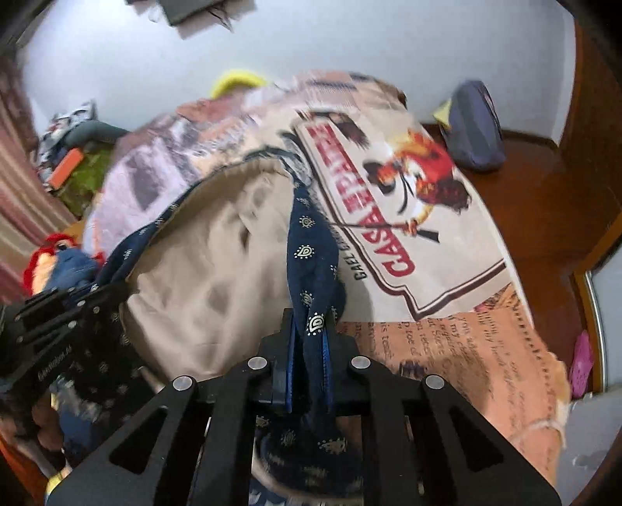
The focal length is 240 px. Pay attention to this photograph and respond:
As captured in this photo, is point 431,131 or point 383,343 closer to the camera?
point 383,343

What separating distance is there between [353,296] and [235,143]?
334 mm

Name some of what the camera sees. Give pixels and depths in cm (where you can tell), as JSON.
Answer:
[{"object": "dark backpack", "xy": [474, 129], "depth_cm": 80.9}, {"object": "pink shoe", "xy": [581, 362]}]

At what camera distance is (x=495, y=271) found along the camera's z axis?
0.211 metres

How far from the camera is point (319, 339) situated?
0.093 m

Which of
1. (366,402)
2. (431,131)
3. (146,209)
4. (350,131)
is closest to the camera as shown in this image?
(366,402)

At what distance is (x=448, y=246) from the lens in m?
0.243

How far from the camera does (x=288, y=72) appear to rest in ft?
3.102

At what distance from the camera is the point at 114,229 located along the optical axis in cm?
40.3

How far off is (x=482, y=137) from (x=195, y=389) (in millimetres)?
1301

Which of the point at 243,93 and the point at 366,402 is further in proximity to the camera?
the point at 243,93

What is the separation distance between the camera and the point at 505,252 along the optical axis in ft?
0.744

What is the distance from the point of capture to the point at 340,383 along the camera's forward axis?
0.230 ft

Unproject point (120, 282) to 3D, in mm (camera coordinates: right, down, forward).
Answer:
(-147, 20, 151)

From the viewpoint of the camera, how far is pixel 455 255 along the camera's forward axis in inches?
9.24

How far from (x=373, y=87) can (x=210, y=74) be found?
1.015 metres

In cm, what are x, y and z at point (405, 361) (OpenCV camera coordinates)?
(7.9, 8.1, 16.4)

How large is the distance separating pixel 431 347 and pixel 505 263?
16.2 cm
